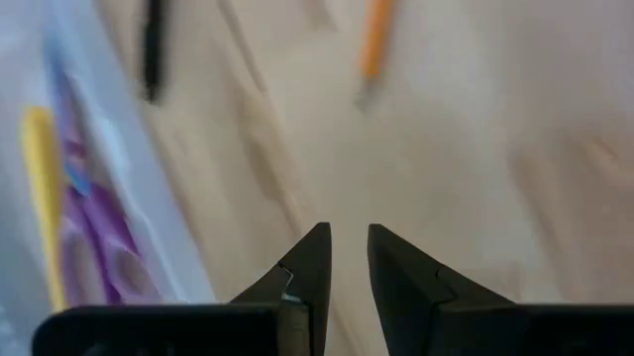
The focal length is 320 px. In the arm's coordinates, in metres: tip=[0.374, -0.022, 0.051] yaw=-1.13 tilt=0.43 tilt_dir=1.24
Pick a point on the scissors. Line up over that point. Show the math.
Scissors: pixel (106, 278)
Spot straight below the gripper: (372, 214)
Error right in the picture: about -0.156 m
Error up in the picture: about -0.044 m
Picture right, in the arm's axes = (cos(yaw), sin(yaw)) = (cos(-1.13), sin(-1.13)) = (0.427, -0.904)
Picture up, in the arm's axes = (-sin(yaw), cos(yaw)) = (0.904, 0.427)
Move = error right * picture right + error up * picture up = -0.156 * (0.427, -0.904) + (-0.044) * (0.904, 0.427) = (-0.106, 0.122) m
Target = tip + move = (0.374, -0.022) + (-0.106, 0.122) = (0.268, 0.100) m
Length of the move = sqrt((-0.106)^2 + 0.122^2) = 0.162 m
Lined up already (within 0.02 m)? 0.162 >= 0.02, so no
